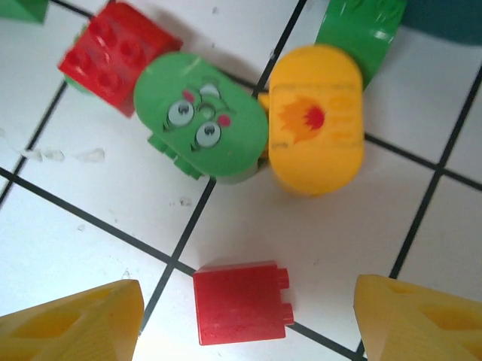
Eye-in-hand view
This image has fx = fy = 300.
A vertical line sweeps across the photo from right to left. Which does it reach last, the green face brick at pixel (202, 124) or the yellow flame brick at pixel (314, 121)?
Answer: the green face brick
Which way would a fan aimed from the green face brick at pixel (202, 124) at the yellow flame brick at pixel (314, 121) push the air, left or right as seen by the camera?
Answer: right
